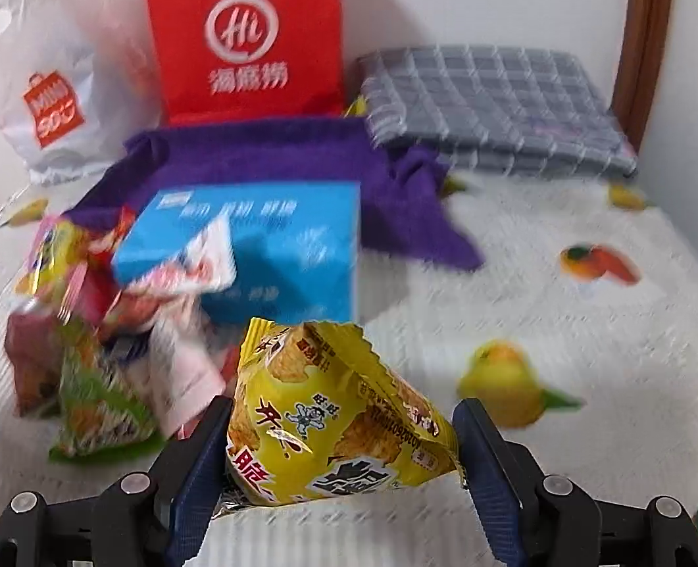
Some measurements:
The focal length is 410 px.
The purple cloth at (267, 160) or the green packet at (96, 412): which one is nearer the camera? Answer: green packet
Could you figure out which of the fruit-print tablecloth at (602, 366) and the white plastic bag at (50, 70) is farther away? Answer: white plastic bag
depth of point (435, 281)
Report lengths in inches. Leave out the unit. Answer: 11.3
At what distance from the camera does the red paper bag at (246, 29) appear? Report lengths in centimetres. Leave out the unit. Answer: 38.5
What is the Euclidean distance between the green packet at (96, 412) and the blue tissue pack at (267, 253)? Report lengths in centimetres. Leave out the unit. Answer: 12.5
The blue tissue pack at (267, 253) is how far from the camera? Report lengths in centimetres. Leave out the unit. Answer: 22.2
